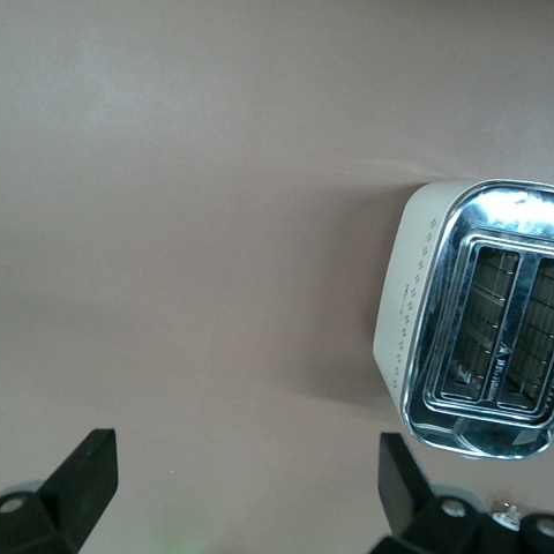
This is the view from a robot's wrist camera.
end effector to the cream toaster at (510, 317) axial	22.3 centimetres
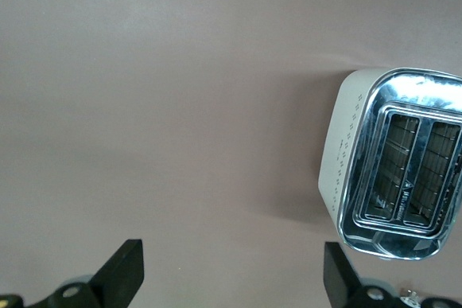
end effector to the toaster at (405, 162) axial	22.9 centimetres
